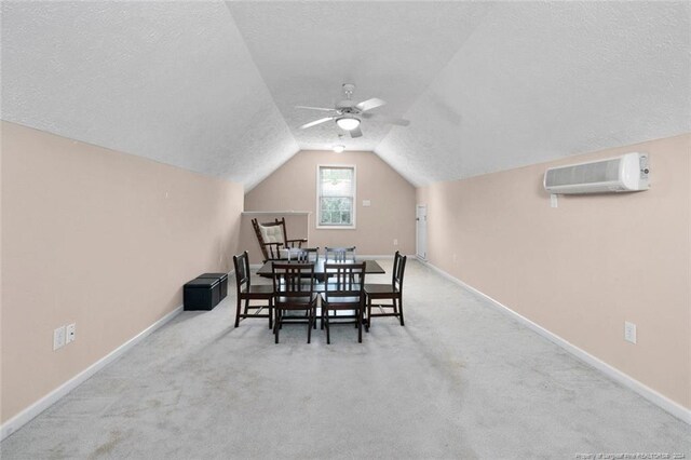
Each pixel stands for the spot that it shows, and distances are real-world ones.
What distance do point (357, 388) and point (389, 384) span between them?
9.3 inches

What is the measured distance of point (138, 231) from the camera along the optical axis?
3.10m

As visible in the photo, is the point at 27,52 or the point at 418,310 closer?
the point at 27,52

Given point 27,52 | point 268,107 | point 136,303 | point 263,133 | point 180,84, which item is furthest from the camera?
point 263,133

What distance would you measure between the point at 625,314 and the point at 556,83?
1.76 m

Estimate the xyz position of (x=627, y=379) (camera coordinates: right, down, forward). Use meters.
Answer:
(2.04, 1.08, 2.40)

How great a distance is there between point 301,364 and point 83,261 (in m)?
1.79

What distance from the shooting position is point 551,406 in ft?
7.11

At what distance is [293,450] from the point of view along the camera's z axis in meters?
1.76

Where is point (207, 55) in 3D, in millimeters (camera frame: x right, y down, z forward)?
(-1042, -1320, 2518)

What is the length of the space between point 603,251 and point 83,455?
3.65m

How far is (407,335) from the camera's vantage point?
3.39 m

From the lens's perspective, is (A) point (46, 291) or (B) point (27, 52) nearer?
(B) point (27, 52)

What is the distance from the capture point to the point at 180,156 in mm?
3680

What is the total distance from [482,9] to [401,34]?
1.92ft

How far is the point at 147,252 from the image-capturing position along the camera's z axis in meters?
3.24

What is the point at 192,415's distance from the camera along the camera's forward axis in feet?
6.73

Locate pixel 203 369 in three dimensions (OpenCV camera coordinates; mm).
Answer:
(-1124, 1106, 2631)

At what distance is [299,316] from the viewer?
11.6ft

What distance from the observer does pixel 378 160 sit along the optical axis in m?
8.11

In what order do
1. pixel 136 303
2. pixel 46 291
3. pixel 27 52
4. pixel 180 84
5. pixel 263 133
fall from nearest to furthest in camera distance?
pixel 27 52
pixel 46 291
pixel 180 84
pixel 136 303
pixel 263 133

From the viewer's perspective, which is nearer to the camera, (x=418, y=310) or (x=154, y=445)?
(x=154, y=445)

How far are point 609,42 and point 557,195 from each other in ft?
5.10
